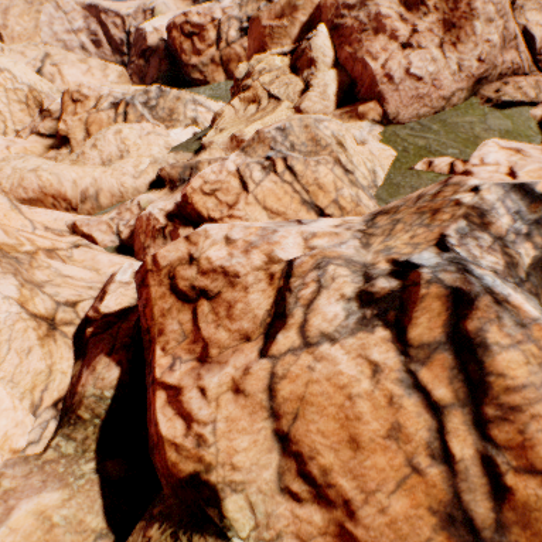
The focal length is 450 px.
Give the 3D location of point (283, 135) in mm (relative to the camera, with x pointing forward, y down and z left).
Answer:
(14488, -4302, -343)

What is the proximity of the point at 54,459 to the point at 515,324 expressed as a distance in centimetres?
840

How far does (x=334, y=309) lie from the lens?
696 cm

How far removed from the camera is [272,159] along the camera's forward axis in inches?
542

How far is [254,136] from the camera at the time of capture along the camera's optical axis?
48.4 feet

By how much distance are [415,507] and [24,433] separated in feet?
24.9

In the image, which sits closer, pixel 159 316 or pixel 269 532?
pixel 269 532

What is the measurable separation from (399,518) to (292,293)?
3.51 metres

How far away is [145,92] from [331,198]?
29157 mm

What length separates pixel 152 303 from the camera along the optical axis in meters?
8.95

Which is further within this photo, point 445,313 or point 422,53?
point 422,53

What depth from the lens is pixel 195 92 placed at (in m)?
70.4

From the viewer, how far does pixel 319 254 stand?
7.69 metres

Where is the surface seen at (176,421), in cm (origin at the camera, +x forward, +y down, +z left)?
(709, 239, 153)

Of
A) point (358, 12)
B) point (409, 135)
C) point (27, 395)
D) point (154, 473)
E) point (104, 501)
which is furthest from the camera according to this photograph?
point (358, 12)

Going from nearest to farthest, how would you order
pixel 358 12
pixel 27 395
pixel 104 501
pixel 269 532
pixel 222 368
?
pixel 269 532 < pixel 222 368 < pixel 104 501 < pixel 27 395 < pixel 358 12

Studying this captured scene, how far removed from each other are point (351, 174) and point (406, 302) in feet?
28.6

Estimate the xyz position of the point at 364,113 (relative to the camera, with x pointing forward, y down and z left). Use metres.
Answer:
(17.86, -6.04, -3.51)

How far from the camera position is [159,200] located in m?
16.3

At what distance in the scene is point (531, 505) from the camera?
18.1 feet

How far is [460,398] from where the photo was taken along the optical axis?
6.08m

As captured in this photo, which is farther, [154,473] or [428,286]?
[154,473]

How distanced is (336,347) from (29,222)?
43.3 ft
